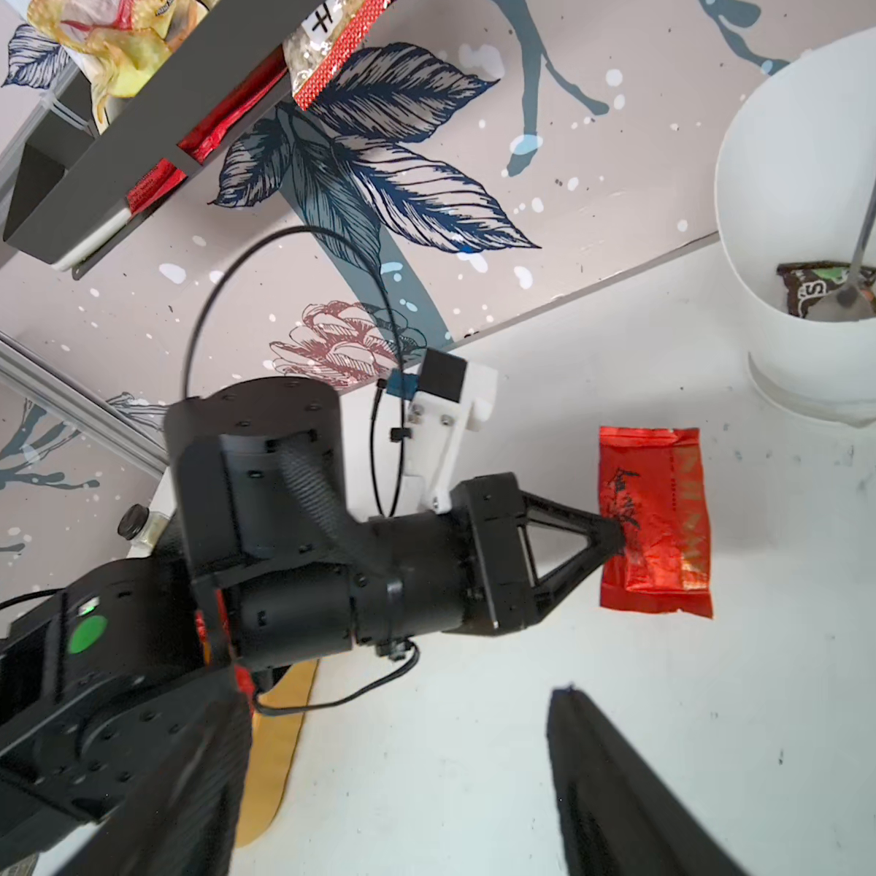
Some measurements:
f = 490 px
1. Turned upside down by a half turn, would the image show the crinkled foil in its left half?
Yes.
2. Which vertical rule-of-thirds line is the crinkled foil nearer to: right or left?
Right.
